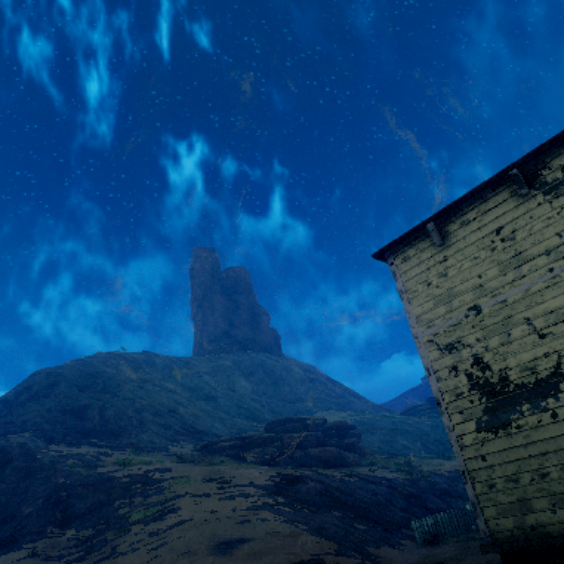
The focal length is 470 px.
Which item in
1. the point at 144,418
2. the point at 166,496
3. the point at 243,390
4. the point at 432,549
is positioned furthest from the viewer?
the point at 243,390

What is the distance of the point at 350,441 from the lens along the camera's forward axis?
37.8 metres

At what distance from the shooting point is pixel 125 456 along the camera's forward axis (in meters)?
30.6

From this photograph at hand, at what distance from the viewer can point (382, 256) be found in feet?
35.6

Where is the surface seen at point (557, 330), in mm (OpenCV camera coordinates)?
(4637, 861, 7970)

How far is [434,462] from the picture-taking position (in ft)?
118

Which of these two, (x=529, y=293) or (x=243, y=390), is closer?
(x=529, y=293)

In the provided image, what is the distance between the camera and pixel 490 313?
8.84 m

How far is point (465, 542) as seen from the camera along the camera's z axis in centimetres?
1675

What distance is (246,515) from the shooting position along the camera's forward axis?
678 inches

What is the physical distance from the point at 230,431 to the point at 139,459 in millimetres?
20066

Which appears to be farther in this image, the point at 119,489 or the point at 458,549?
the point at 119,489

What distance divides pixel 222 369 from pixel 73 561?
52.6 m

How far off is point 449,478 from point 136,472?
20.2 meters

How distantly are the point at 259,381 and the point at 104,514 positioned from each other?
54.4 metres

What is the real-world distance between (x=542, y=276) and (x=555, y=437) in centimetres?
273

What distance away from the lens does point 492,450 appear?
8.31 meters

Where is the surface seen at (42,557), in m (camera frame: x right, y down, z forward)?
(-9.69, 11.16, 18.21)

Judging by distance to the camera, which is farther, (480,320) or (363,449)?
(363,449)

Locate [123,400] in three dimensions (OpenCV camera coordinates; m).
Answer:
(-14.85, 11.26, 43.46)

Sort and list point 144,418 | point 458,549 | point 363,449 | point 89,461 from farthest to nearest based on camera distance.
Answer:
point 144,418
point 363,449
point 89,461
point 458,549

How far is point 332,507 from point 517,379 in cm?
1507

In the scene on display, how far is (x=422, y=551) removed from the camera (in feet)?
55.2
